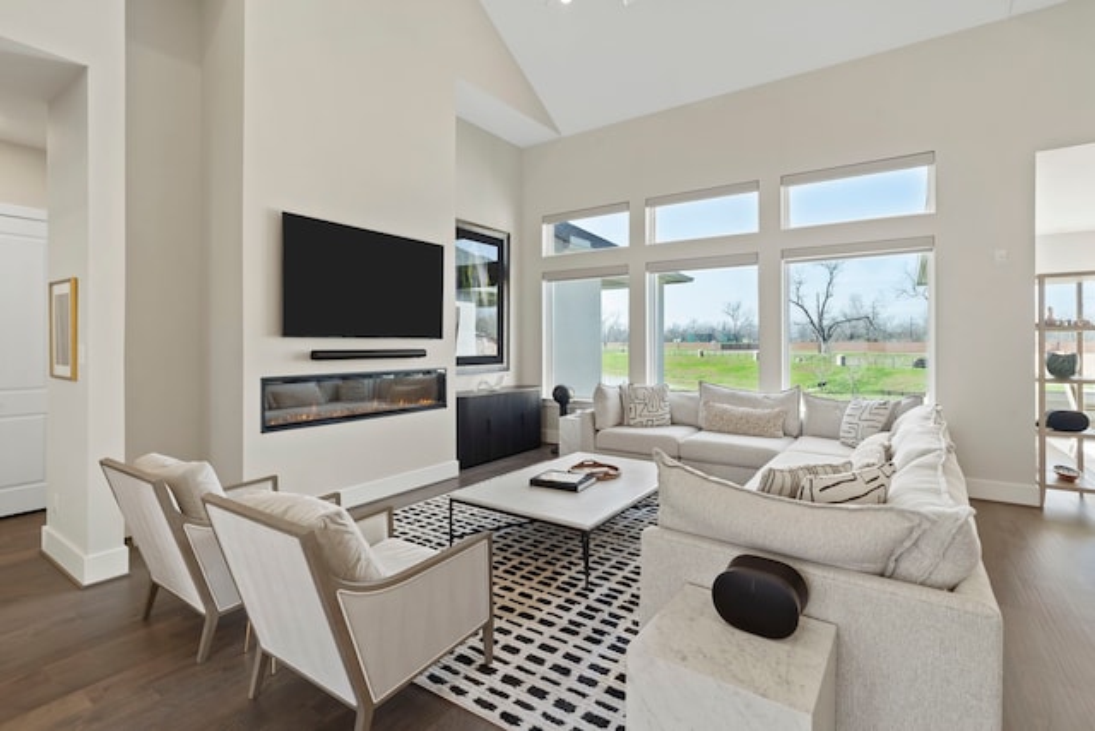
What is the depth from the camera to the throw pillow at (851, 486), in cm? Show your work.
Opposite edges: (801, 483), (890, 483)
Real span across the line of sight ≈ 29.9 cm
Span in the image = 890 - 801 = 89 px
Focal length ≈ 520 px
Depth = focal length · real span / span in the image = 520 · 29.9 / 89 = 174.7 cm
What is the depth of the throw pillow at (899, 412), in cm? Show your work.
Opposite edges: (882, 430), (923, 396)
Real span across the line of sight ≈ 43.2 cm
Span in the image = √((923 - 882)² + (430 - 396)²) = 53 px
Depth = focal length · real span / span in the image = 520 · 43.2 / 53 = 423.8 cm
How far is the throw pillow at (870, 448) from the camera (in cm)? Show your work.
Opposite edges: (849, 457), (890, 457)
Real span across the line of sight ≈ 22.3 cm
Span in the image = 890 - 849 = 41 px
Depth = focal length · real span / span in the image = 520 · 22.3 / 41 = 282.8 cm
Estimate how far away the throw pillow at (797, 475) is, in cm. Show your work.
Opposite edges: (760, 476), (851, 469)
Real span across the line of sight ≈ 32.4 cm
Span in the image = √((851 - 760)² + (476 - 469)²) = 91 px
Depth = focal length · real span / span in the image = 520 · 32.4 / 91 = 185.1 cm
